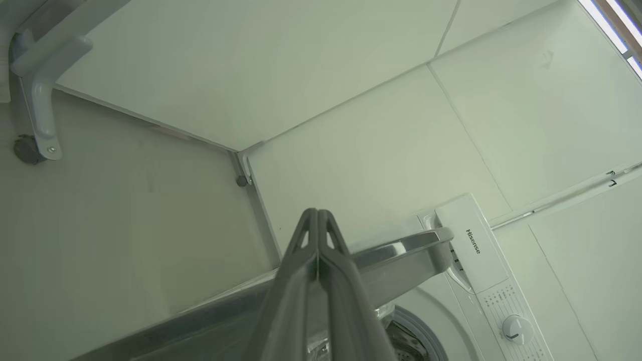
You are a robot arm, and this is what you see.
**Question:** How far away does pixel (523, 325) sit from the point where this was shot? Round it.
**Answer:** 40 cm

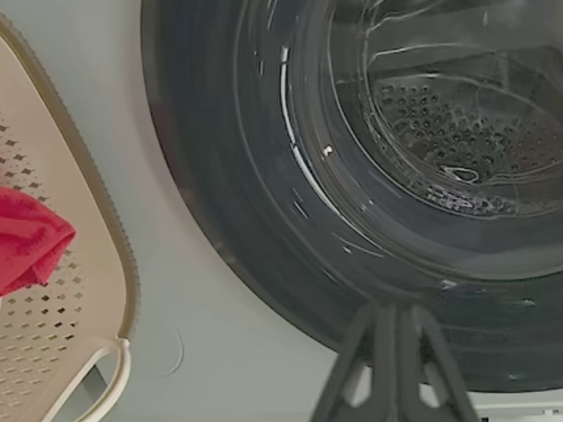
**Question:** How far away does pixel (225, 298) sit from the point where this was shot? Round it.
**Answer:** 55 cm

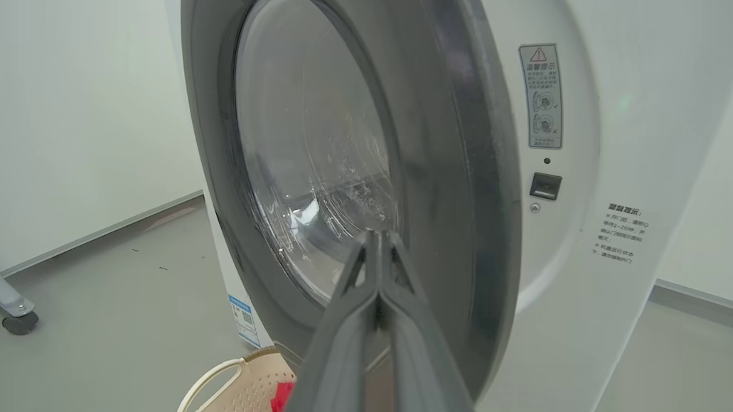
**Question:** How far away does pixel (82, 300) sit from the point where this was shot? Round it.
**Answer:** 83 cm

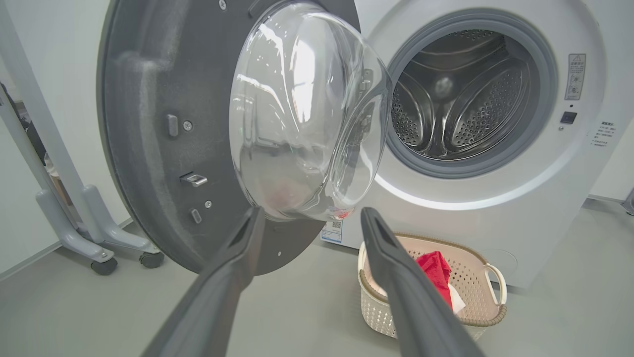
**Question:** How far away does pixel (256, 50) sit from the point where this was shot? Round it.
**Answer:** 22 cm

